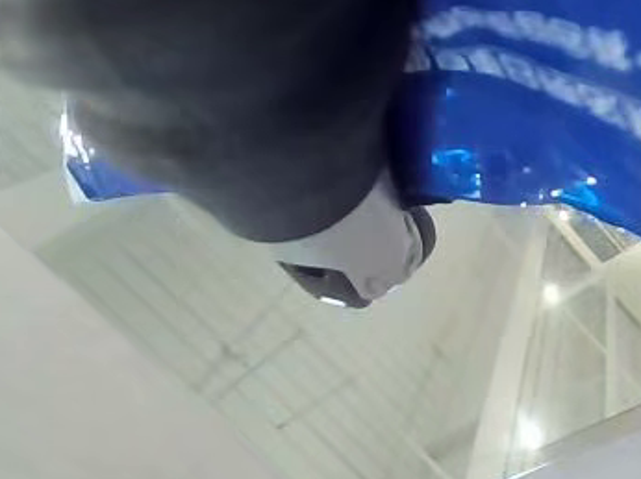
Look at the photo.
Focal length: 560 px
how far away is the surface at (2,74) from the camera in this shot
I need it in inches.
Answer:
2.6 in
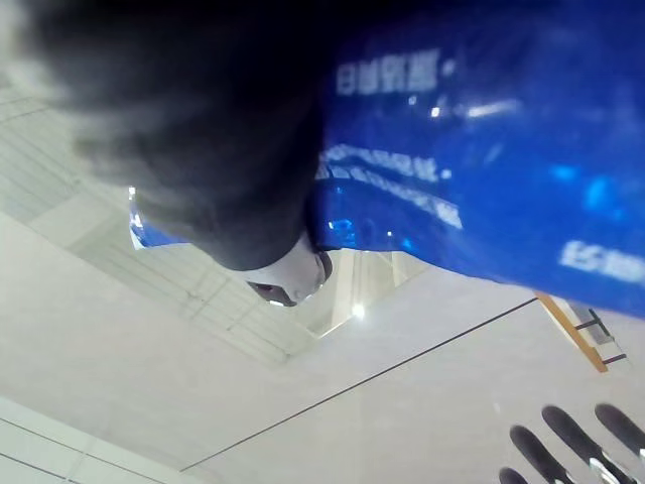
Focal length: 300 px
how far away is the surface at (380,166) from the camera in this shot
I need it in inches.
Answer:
2.8 in
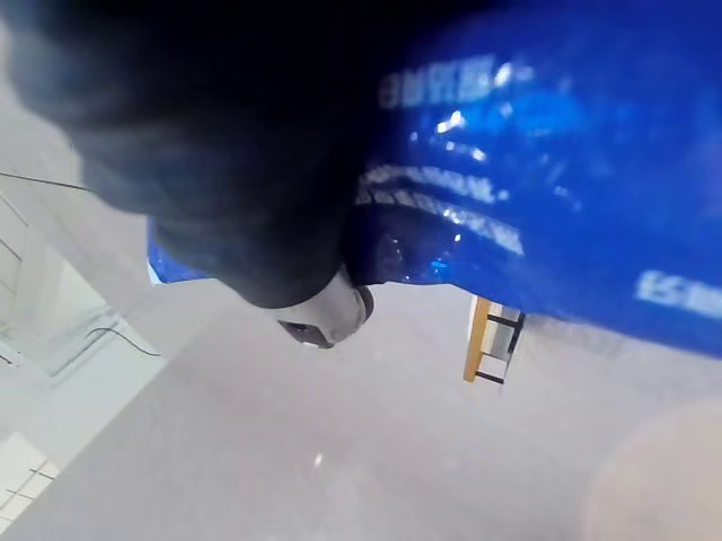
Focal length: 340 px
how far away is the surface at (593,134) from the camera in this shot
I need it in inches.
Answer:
1.9 in
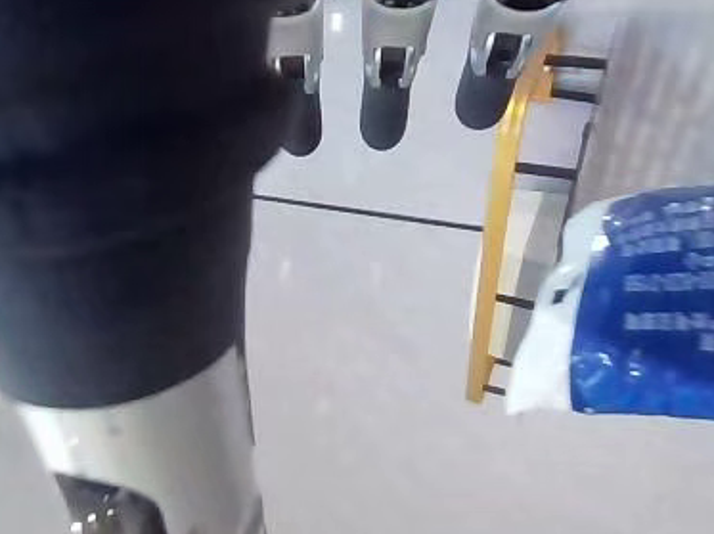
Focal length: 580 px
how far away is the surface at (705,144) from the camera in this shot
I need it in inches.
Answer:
15.9 in
